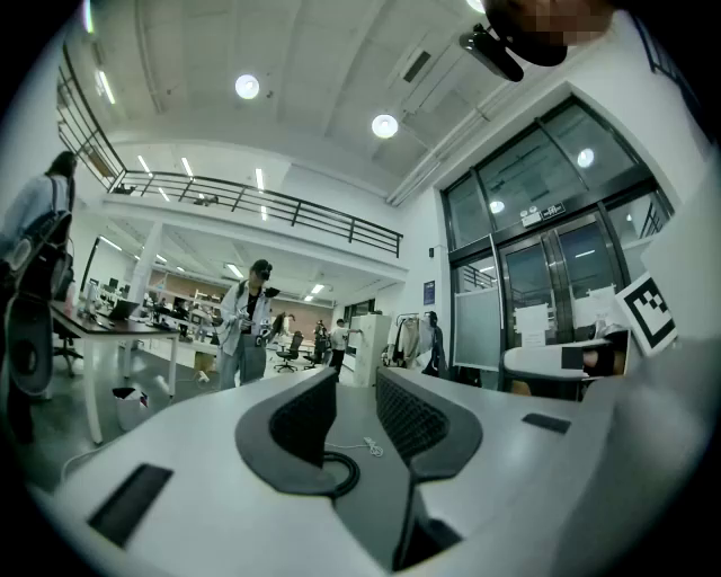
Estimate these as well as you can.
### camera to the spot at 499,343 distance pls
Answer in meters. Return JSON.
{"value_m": 2.08}

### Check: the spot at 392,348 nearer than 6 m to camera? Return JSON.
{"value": true}

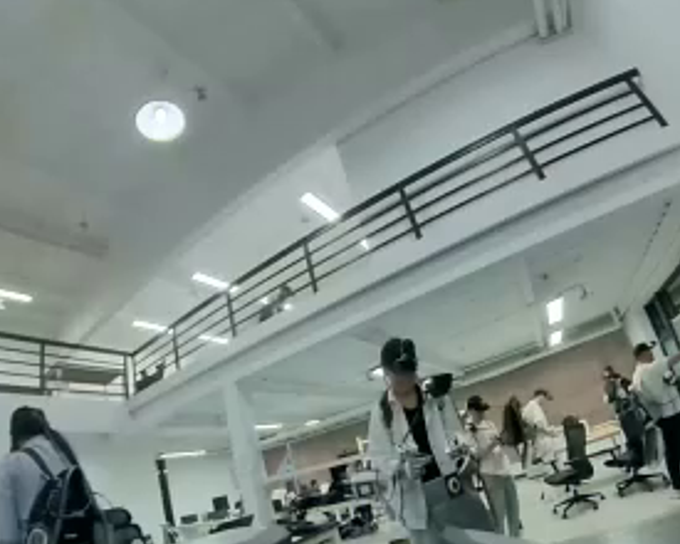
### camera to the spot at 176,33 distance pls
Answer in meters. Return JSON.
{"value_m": 4.23}

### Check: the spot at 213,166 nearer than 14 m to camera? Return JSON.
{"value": true}

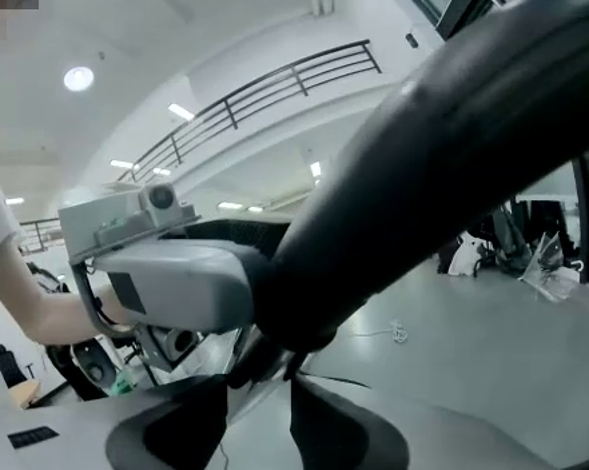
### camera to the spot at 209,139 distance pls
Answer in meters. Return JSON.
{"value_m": 3.54}

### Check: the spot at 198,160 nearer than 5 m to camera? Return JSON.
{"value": true}

